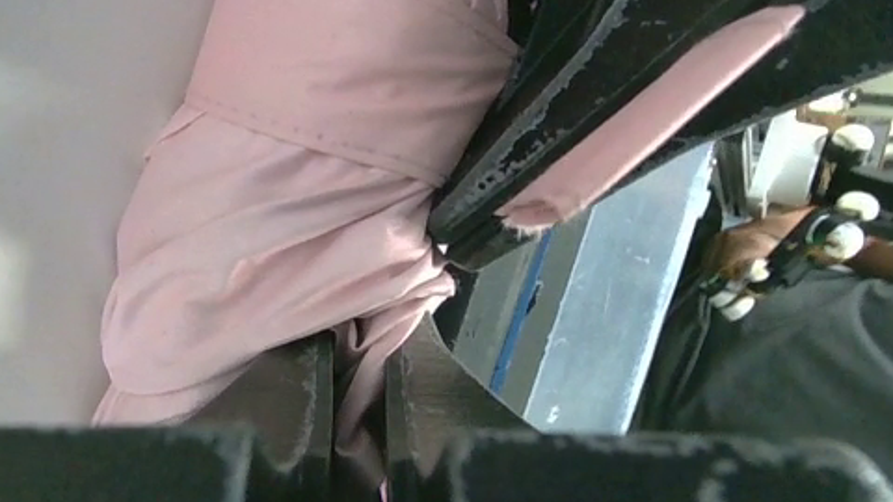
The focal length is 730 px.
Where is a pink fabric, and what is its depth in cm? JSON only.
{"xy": [722, 56], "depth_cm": 7.9}
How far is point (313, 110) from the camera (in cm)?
10.1
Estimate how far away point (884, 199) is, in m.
0.894
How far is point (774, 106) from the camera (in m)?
0.083
